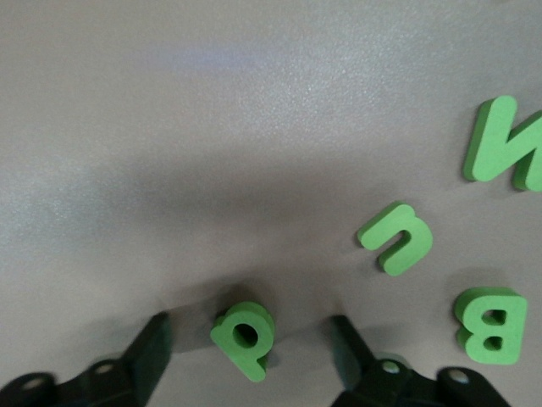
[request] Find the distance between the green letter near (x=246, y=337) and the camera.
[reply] The green letter near (x=246, y=337) has a depth from the camera of 14.6 centimetres.
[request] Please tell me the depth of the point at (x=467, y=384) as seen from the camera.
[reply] The distance from the camera to the point at (x=467, y=384) is 9.6 centimetres.
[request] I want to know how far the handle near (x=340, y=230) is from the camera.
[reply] I can't see the handle here.
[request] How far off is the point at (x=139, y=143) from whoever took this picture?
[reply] The point at (x=139, y=143) appears at a camera distance of 13.3 centimetres.
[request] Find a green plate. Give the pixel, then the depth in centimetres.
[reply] I don't see a green plate.
